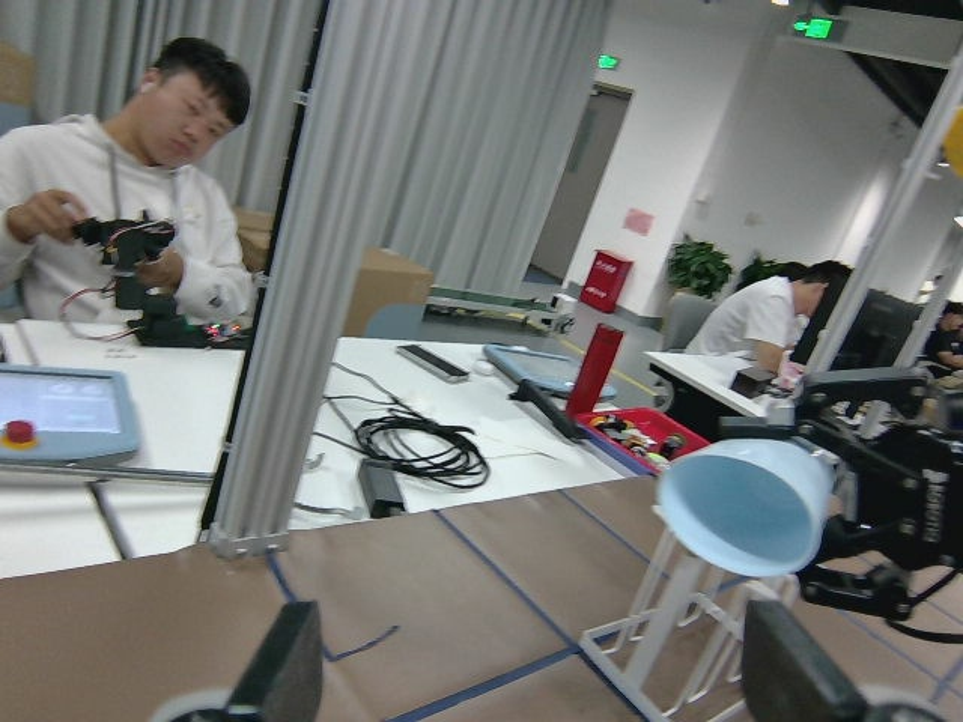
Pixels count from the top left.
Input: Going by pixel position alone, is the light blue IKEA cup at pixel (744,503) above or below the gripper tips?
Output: above
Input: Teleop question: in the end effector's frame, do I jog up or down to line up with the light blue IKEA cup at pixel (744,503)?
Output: down
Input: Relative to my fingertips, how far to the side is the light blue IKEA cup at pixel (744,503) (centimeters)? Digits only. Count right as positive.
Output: 14.3
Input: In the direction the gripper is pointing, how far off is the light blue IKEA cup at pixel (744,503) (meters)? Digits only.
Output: 0.262
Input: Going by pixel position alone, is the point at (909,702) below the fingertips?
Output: yes
